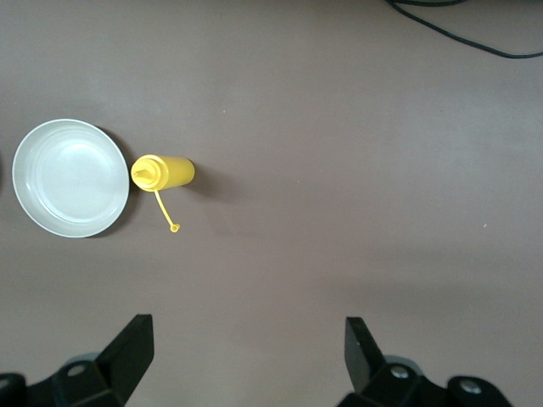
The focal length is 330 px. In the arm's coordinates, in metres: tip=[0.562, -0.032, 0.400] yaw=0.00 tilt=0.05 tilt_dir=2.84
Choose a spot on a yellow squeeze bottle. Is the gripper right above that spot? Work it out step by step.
Yellow squeeze bottle: pixel (155, 173)
Going straight down, the gripper lands at: (275, 215)
Offset right in the picture ≈ -0.153 m
Offset up in the picture ≈ 0.074 m
Picture right, in the arm's axes = (cos(yaw), sin(yaw)) = (cos(0.00), sin(0.00)) = (1.000, 0.000)
Picture up, in the arm's axes = (-sin(yaw), cos(yaw)) = (0.000, 1.000)
Move = offset right × picture right + offset up × picture up = -0.153 × (1.000, 0.000) + 0.074 × (0.000, 1.000) = (-0.153, 0.074) m
New position = tip + move = (0.562, -0.032) + (-0.153, 0.074) = (0.409, 0.042) m
Length of the move = √((-0.153)² + 0.074²) = 0.170 m
Lined up (within 0.02 m)? 0.170 ≥ 0.02, so no
